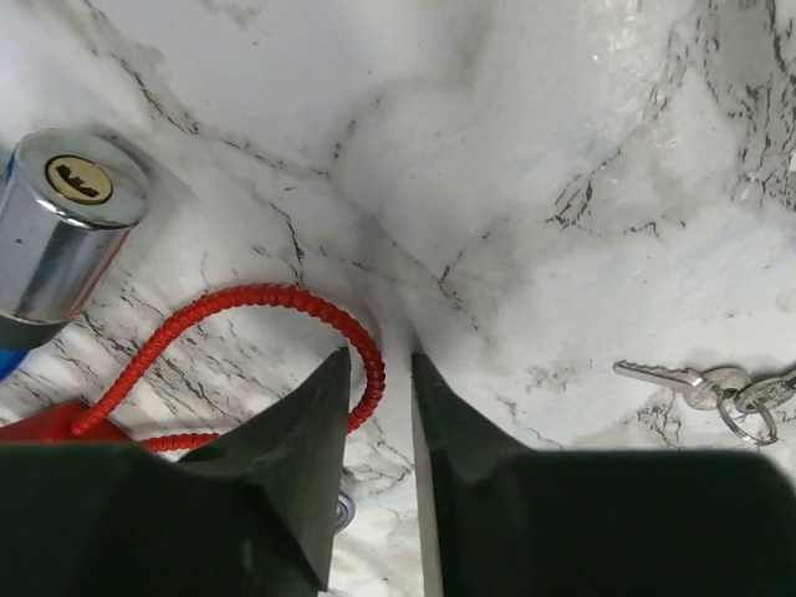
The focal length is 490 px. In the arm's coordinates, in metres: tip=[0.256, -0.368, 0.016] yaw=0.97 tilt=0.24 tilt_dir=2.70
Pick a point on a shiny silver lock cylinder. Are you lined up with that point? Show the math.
Shiny silver lock cylinder: at (50, 249)
Going straight down, the gripper lands at: (380, 365)
Gap right in the picture ≈ -0.061 m
Gap up in the picture ≈ 0.056 m
Picture right, in the arm's axes = (cos(yaw), sin(yaw)) = (cos(0.97), sin(0.97)) = (0.565, 0.825)
Picture up, in the arm's axes = (-sin(yaw), cos(yaw)) = (-0.825, 0.565)
Move = gap right × picture right + gap up × picture up = -0.061 × (0.565, 0.825) + 0.056 × (-0.825, 0.565) = (-0.081, -0.019) m
New position = tip + move = (0.256, -0.368) + (-0.081, -0.019) = (0.175, -0.387) m
Distance to move = √((-0.081)² + (-0.019)²) = 0.083 m
Lined up (within 0.02 m)? 0.083 ≥ 0.02, so no
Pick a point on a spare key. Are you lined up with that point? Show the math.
Spare key: at (659, 373)
Going straight down, the gripper lands at: (380, 365)
Gap right in the picture ≈ 0.087 m
Gap up in the picture ≈ -0.006 m
Picture right, in the arm's axes = (cos(yaw), sin(yaw)) = (cos(0.97), sin(0.97)) = (0.565, 0.825)
Picture up, in the arm's axes = (-sin(yaw), cos(yaw)) = (-0.825, 0.565)
Move = gap right × picture right + gap up × picture up = 0.087 × (0.565, 0.825) + (-0.006) × (-0.825, 0.565) = (0.054, 0.068) m
New position = tip + move = (0.256, -0.368) + (0.054, 0.068) = (0.310, -0.300) m
Distance to move = √(0.054² + 0.068²) = 0.087 m
Lined up (within 0.02 m)? 0.087 ≥ 0.02, so no
